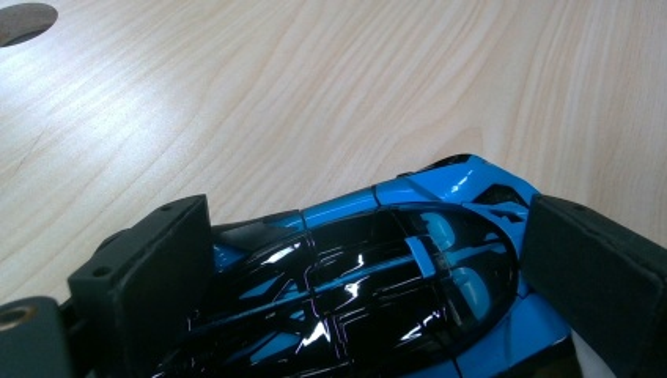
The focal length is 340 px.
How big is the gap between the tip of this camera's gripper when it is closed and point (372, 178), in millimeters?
33

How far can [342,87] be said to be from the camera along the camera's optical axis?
0.176 metres

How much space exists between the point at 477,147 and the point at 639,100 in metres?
0.093

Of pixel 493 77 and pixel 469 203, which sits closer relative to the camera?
pixel 469 203

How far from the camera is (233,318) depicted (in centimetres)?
7.4

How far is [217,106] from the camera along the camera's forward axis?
6.64 inches

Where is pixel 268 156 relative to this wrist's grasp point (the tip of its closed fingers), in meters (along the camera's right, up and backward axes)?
(-0.039, 0.022, -0.037)

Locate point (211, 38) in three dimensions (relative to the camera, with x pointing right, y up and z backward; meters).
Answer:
(-0.072, 0.089, -0.200)

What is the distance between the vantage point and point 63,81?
18.0cm

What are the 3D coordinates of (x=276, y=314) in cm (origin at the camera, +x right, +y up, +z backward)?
(-1.3, -2.7, -7.4)

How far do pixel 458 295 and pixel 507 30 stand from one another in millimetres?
188

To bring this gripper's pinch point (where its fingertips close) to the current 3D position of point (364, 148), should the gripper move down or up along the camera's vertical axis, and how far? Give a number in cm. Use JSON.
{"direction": "up", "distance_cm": 2.5}

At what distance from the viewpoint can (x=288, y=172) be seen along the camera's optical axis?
0.146 m

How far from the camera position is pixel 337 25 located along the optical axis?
20.6 cm

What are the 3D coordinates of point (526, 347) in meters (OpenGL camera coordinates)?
(0.043, -0.036, -0.076)

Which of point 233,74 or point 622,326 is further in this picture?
point 233,74

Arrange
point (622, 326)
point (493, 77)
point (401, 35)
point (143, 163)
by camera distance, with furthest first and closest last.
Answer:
point (401, 35), point (493, 77), point (143, 163), point (622, 326)

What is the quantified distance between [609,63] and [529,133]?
78mm

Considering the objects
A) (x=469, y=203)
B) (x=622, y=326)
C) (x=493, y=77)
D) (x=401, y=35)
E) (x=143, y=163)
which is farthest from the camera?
(x=401, y=35)

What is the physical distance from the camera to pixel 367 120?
162 mm

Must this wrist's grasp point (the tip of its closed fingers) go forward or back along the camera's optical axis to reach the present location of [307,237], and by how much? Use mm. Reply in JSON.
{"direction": "back", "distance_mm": 27}

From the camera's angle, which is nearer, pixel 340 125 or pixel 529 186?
pixel 529 186

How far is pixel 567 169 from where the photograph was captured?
0.146 meters

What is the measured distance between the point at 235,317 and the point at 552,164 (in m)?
0.143

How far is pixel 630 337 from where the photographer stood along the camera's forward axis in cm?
6.2

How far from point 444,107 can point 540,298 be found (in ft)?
0.353

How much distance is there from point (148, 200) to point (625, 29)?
27.6 cm
